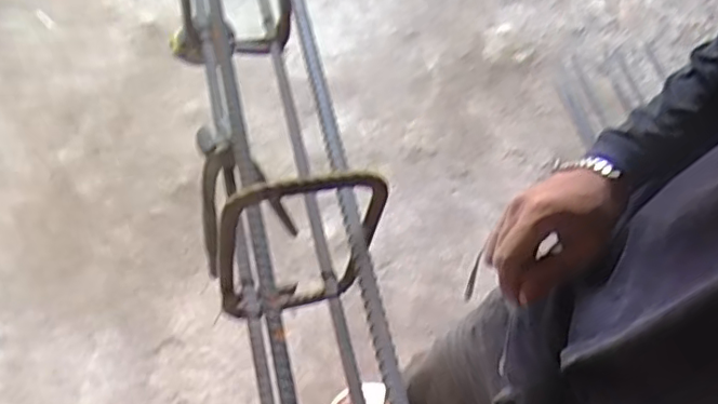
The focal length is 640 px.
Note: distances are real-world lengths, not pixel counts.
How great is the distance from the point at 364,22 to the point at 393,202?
799mm

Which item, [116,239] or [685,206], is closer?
[685,206]

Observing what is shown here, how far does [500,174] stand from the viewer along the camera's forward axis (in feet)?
5.767

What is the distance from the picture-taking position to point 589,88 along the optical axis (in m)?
1.974

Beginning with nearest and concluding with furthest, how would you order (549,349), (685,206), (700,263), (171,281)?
1. (700,263)
2. (685,206)
3. (549,349)
4. (171,281)

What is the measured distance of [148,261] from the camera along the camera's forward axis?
1.617m

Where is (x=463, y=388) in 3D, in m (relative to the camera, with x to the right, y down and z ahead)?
(0.118, 0.211, 0.716)

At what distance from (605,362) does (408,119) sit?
1.557 metres

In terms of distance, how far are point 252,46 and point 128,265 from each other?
3.797 feet

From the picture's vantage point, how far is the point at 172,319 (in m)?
1.493

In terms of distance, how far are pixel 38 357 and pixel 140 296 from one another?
0.871 ft

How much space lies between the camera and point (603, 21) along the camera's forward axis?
216.0cm

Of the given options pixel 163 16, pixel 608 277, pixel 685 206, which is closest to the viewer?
pixel 685 206

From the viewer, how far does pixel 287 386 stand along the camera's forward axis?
0.348 m

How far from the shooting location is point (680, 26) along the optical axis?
84.03 inches

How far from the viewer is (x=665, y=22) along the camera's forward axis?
2140 millimetres

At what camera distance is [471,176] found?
5.766 feet

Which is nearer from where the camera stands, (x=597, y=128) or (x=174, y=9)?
(x=597, y=128)

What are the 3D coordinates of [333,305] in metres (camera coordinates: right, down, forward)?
(-0.018, 0.074, 0.455)

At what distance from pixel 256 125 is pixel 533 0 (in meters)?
1.083

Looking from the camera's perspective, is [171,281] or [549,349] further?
[171,281]

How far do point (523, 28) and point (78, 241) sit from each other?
5.006ft

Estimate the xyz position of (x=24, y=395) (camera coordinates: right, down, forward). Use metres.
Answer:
(-0.763, 0.443, 1.422)
